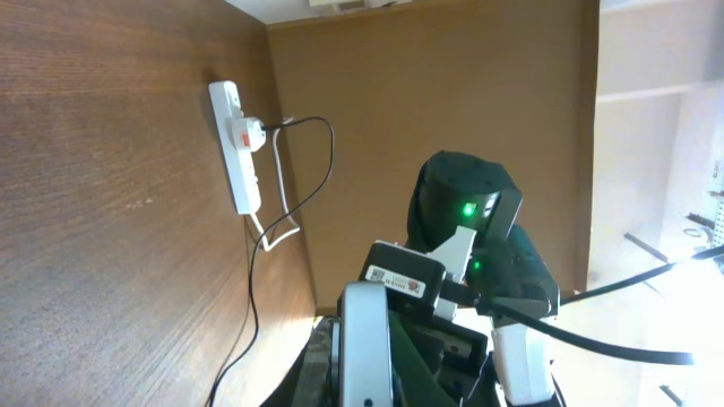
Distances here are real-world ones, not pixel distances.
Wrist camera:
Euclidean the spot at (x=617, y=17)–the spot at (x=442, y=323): 233 centimeters.
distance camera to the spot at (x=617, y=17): 189 centimeters.
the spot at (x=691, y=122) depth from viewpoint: 235 centimeters.
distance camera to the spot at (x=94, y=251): 29 centimeters.
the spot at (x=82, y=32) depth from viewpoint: 30 centimeters.
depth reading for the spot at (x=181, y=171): 43 centimeters.
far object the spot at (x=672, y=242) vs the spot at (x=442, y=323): The spot at (x=672, y=242).
